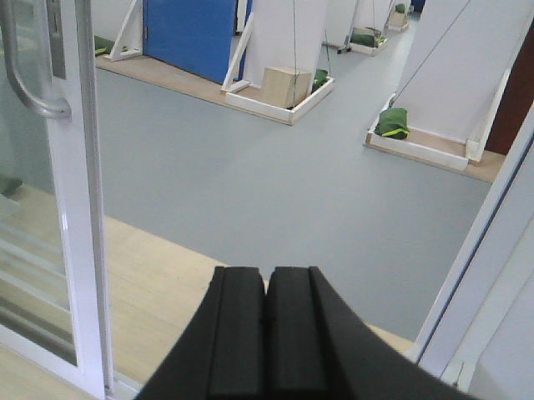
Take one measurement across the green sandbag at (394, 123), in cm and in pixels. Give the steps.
Real size ≈ 18.4 cm
Edges: (378, 123), (406, 123)
Size in pixels = 406 - 378 = 28 px
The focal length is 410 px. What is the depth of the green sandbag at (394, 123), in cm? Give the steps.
Depth = focal length * real size / size in pixels = 410 * 18.4 / 28 = 269.4 cm
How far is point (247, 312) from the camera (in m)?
0.092
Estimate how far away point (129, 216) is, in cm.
168.7
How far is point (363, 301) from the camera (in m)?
1.467
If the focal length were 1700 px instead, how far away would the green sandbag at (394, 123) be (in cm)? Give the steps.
Depth = focal length * real size / size in pixels = 1700 * 18.4 / 28 = 1117.1 cm
